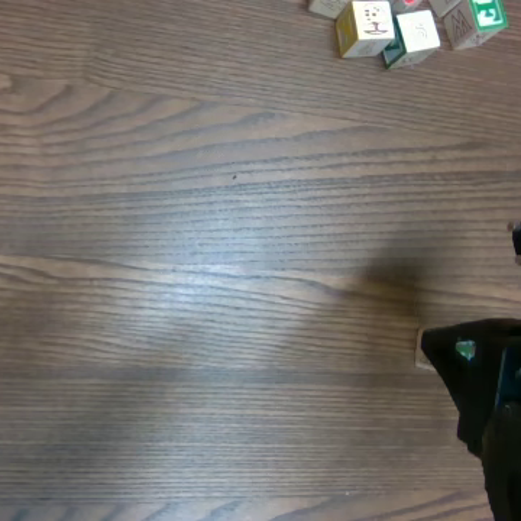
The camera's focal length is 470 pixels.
**Question:** Suppose the camera faces due south. Is the whitish block seen at (365,29) on the west or east side of the cube seen at (475,22)?
**Answer:** east

**Question:** A lid slides in horizontally and hides the cube seen at (475,22) only after hiding the whitish block seen at (365,29). From which side of the image does it enter: left or right?
**Answer:** left

